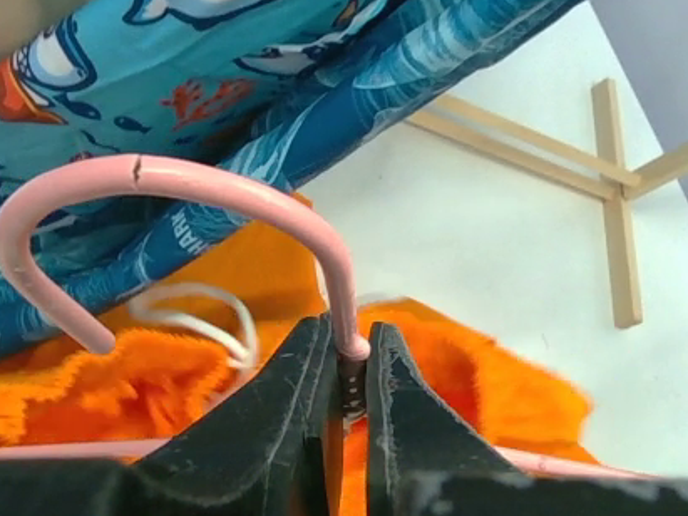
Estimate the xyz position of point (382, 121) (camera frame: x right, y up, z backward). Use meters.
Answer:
(0.012, 0.043, -0.230)

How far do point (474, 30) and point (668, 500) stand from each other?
182mm

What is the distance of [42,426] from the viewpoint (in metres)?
0.33

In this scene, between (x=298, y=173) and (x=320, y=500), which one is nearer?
(x=320, y=500)

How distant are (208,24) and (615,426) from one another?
0.53 metres

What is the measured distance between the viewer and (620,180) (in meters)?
0.70

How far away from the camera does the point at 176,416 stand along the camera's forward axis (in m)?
0.35

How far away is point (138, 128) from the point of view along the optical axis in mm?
272

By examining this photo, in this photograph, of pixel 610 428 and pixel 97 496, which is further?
pixel 610 428

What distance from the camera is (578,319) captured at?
63.4 centimetres

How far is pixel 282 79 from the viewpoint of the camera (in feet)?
0.85

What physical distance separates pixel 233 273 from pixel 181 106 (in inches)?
7.55

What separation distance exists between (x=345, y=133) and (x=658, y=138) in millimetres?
733

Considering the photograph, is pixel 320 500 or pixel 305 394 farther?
pixel 305 394

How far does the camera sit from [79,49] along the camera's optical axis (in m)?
0.23

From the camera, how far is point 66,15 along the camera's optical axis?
9.39 inches

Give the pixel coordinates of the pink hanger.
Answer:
(163, 181)

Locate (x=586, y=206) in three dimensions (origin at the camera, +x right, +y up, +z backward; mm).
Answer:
(236, 50, -693)

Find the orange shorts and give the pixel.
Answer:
(62,394)
